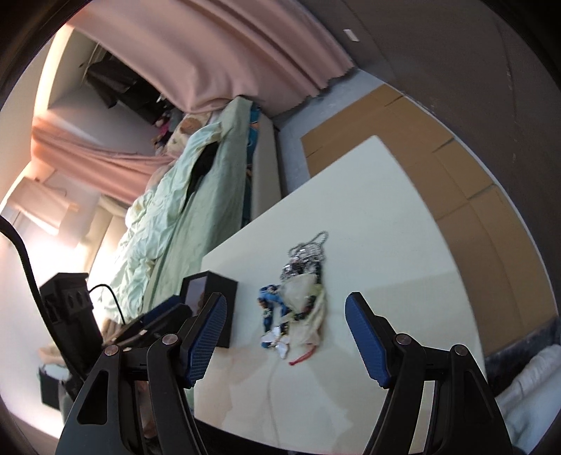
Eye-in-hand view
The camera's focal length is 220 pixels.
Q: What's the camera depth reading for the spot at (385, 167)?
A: 233 mm
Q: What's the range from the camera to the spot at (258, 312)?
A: 296 mm
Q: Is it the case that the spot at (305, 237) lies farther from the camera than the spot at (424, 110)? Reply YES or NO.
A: NO
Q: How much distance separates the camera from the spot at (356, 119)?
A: 1009 mm
